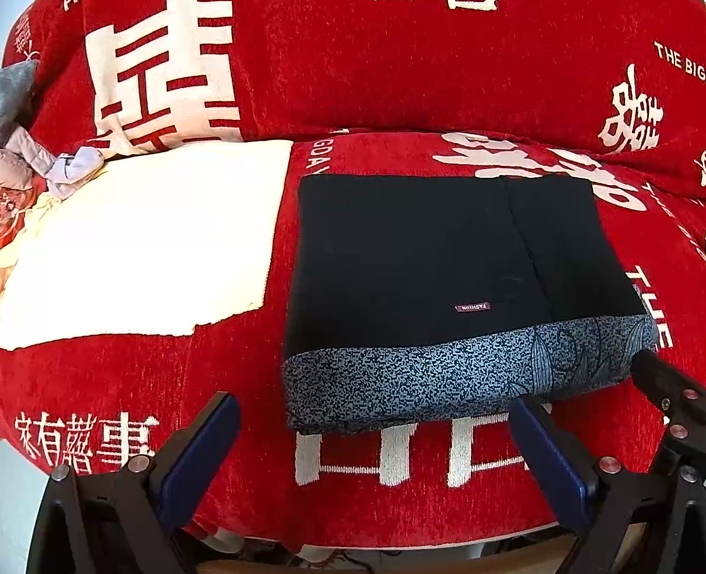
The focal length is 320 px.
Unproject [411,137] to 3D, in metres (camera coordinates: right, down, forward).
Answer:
(0.088, -0.234, 0.464)

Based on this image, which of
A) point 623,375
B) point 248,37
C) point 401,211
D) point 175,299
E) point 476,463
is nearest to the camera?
point 623,375

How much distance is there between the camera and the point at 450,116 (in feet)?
1.465

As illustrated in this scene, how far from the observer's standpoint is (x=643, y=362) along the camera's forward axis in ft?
0.323

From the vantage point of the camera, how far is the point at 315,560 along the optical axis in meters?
0.232

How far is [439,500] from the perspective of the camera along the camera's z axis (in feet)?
0.615

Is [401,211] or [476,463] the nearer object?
[476,463]

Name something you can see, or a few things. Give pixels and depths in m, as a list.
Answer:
- pants (440, 263): 0.211 m
- red backrest (371, 48): 0.373 m
- cream cloth (145, 242): 0.335 m
- red sofa seat (109, 379): 0.235 m

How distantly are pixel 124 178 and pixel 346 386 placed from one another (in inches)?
20.25

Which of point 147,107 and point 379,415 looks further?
point 147,107

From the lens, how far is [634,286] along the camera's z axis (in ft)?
0.621

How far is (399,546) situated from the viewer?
180 millimetres

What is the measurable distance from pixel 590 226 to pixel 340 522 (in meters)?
0.312

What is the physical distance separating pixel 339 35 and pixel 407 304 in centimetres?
41.3

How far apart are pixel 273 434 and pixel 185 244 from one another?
234 millimetres

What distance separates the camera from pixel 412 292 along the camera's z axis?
19.9 cm

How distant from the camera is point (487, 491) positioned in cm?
18.5

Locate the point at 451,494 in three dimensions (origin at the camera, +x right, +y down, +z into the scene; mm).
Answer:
(68, 147, 188)
